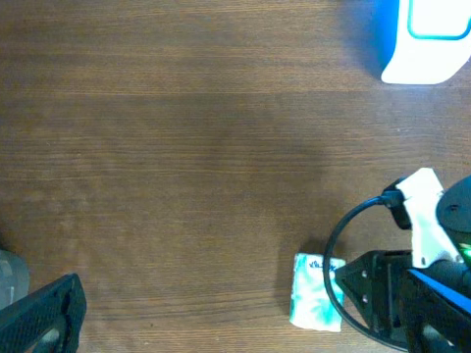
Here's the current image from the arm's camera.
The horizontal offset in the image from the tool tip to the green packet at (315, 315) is 0.077 meters to the right.
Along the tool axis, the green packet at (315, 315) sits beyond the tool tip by 0.168 meters.
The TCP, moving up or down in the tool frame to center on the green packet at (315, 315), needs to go 0.208 meters down.
